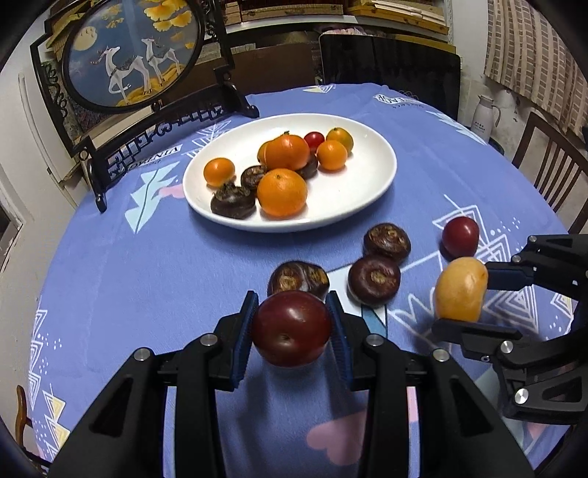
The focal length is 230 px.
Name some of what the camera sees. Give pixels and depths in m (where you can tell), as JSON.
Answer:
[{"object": "black stand", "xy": [132, 55]}, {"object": "wooden chair", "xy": [551, 173]}, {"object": "dark red plum", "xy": [291, 328], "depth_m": 0.089}, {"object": "white plate", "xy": [368, 184], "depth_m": 0.232}, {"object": "white jug", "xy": [483, 118]}]

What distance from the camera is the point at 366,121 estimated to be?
1.169 feet

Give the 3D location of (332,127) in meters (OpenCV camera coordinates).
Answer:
(0.064, -0.175, 0.310)

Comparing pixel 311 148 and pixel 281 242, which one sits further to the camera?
pixel 311 148

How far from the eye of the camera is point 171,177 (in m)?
0.318

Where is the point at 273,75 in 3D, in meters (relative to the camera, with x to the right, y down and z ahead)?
(-0.090, -0.852, 0.927)

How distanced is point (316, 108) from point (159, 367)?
50.3 cm

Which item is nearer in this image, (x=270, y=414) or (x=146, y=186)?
(x=270, y=414)

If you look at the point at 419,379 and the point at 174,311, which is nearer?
the point at 419,379

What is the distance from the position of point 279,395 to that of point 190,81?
1.286 metres

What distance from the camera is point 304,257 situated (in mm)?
194

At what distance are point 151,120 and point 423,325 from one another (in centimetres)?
53.4

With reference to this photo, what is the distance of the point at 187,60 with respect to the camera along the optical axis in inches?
12.42

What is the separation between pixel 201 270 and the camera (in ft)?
0.650

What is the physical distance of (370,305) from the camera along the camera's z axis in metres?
0.150

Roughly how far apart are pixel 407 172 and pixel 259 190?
19.2 cm

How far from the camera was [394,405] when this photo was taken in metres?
0.046

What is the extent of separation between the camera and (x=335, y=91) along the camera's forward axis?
50.8cm
